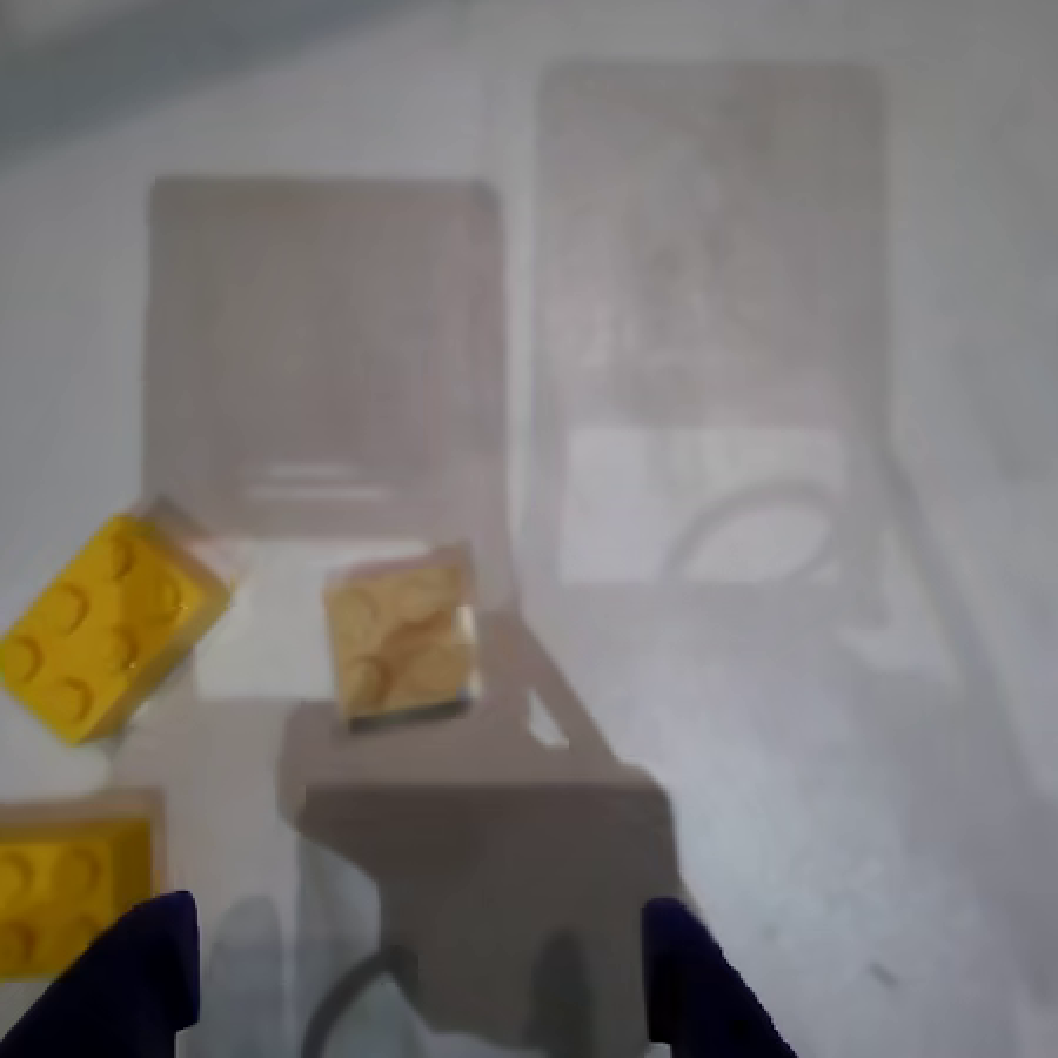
width of the yellow lego brick at column 114, row 624 - 2 cm.
